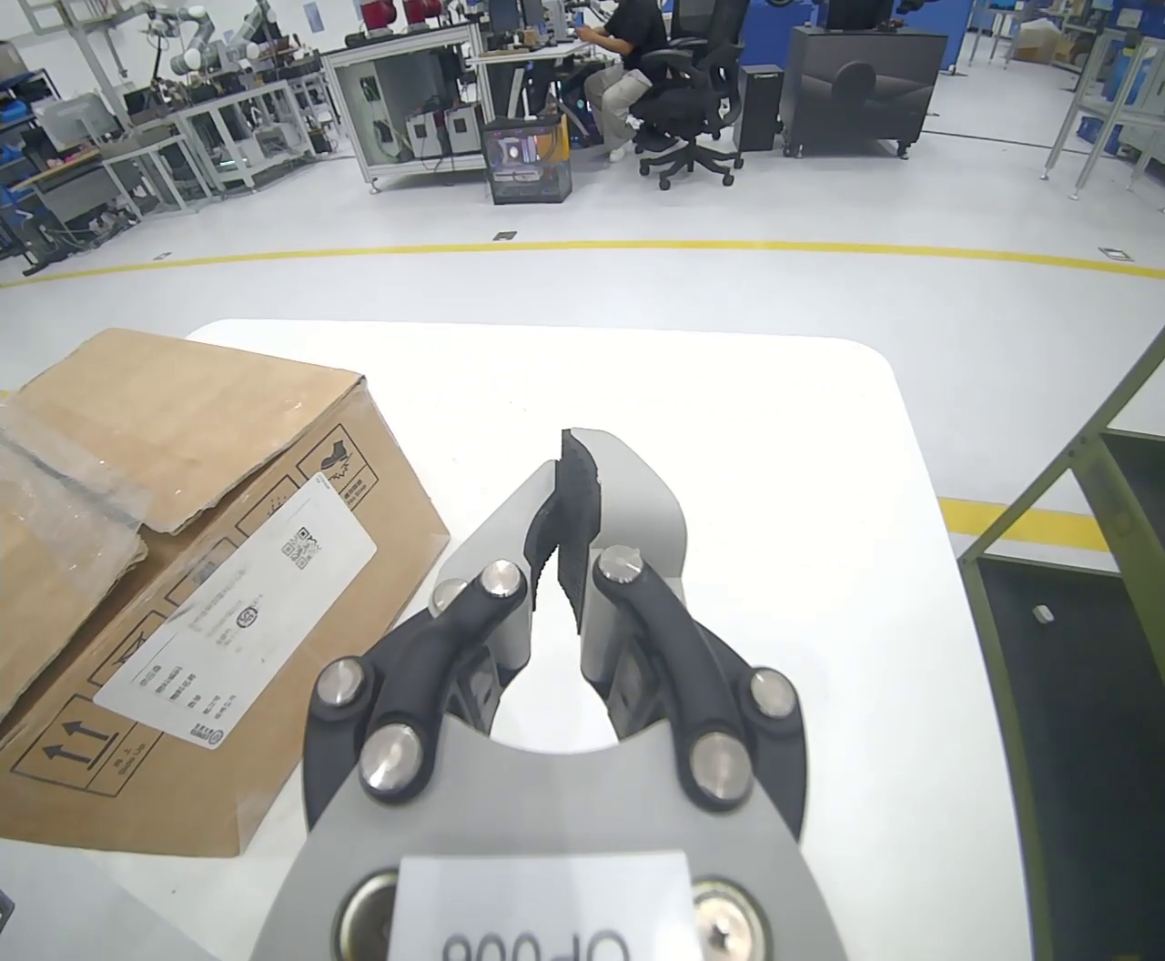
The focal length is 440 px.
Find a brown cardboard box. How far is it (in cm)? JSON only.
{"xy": [147, 455], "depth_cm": 21.5}
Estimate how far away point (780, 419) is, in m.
0.401
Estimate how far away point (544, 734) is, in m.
0.255
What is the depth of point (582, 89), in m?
2.927
